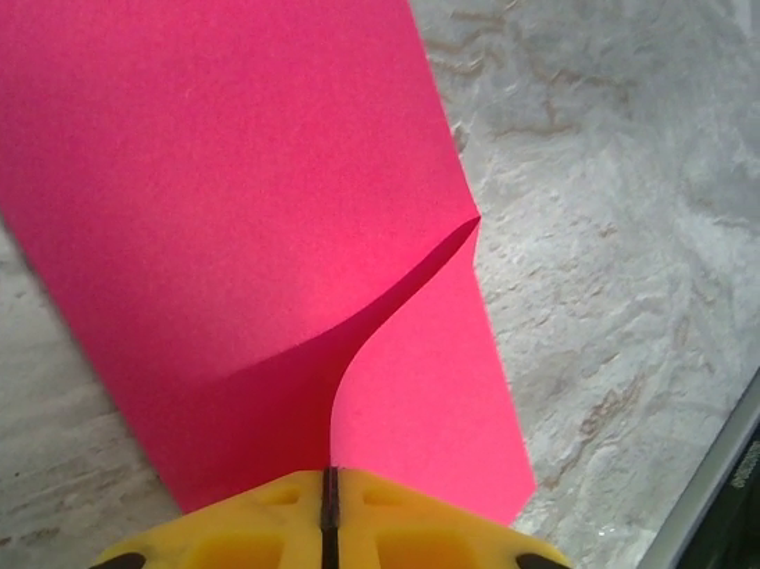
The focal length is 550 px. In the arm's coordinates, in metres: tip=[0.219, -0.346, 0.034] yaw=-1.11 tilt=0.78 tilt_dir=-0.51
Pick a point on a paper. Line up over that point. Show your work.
Paper: pixel (211, 151)
Spot straight below the gripper: (266, 467)
Gap right in the picture ≈ -0.013 m
Gap up in the picture ≈ 0.060 m
Picture right, in the arm's axes = (cos(yaw), sin(yaw)) = (cos(-1.11), sin(-1.11)) = (0.445, -0.896)
Picture up, in the arm's axes = (-sin(yaw), cos(yaw)) = (0.896, 0.445)
Move = gap right × picture right + gap up × picture up = -0.013 × (0.445, -0.896) + 0.060 × (0.896, 0.445) = (0.048, 0.038) m
Goal = tip + move = (0.219, -0.346) + (0.048, 0.038) = (0.267, -0.308) m
Length of the move = √(0.048² + 0.038²) = 0.061 m
Lined up to begin with (within 0.02 m)? 0.061 ≥ 0.02, so no
